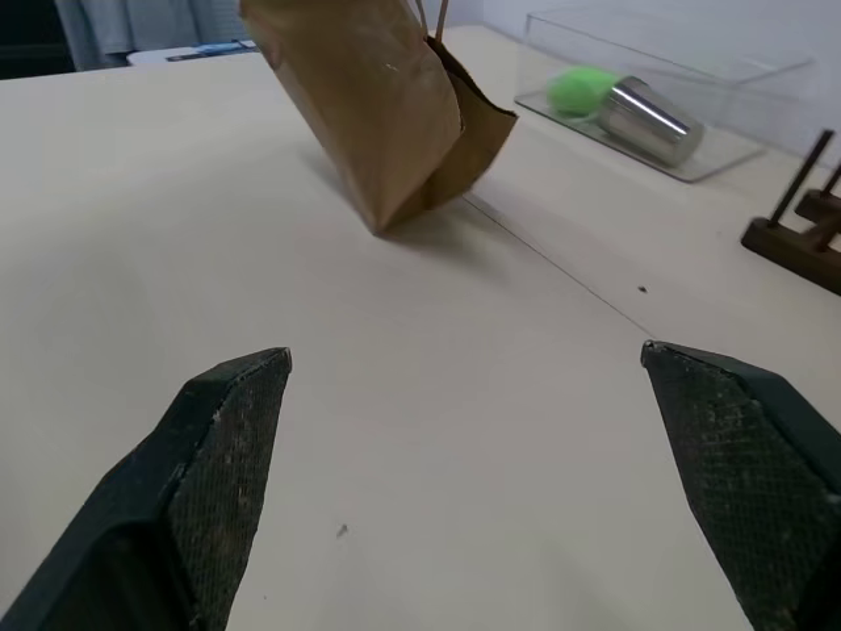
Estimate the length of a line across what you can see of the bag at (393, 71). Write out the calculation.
True span ≈ 9.6 cm
Edge pixels: (309, 123), (441, 43)
Span in pixels = √((441 − 309)² + (123 − 43)²) = 154 px
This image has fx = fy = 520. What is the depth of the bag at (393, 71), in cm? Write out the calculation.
Depth = focal length × true span / span in pixels = 520 × 9.6 / 154 = 32.4 cm
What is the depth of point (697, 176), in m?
0.49
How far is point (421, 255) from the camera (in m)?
0.36
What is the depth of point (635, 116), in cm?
50.8
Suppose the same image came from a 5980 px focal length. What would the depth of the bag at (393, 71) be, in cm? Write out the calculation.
Depth = focal length × true span / span in pixels = 5980 × 9.6 / 154 = 372.8 cm
